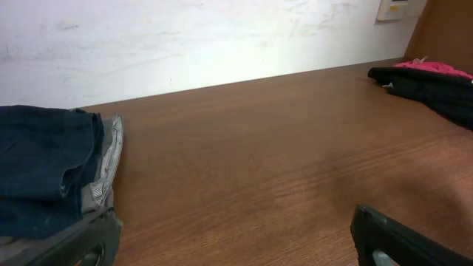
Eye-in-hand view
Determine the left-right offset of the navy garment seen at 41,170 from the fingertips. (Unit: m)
0.206 meters left
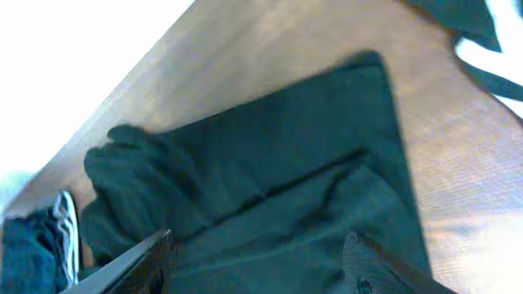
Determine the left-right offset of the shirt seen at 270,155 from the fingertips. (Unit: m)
0.012 meters right
